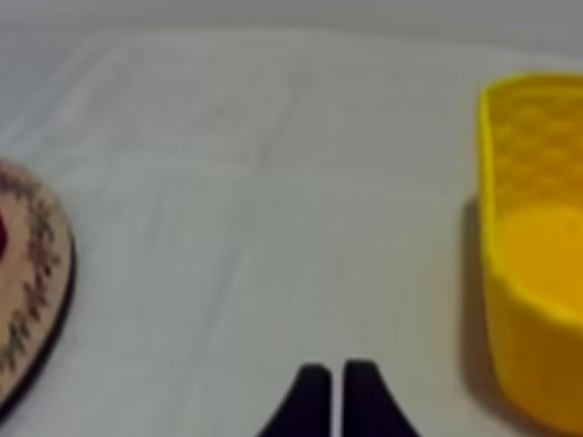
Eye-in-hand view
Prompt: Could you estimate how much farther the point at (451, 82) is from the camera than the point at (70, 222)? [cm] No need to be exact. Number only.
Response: 13

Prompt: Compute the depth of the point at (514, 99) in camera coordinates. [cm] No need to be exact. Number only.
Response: 39

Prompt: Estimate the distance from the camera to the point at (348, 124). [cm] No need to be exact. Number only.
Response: 53

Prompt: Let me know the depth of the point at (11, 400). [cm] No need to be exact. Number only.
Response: 34

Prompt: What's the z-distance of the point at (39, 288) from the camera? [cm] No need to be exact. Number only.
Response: 39

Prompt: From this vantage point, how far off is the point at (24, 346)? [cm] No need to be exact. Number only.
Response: 35

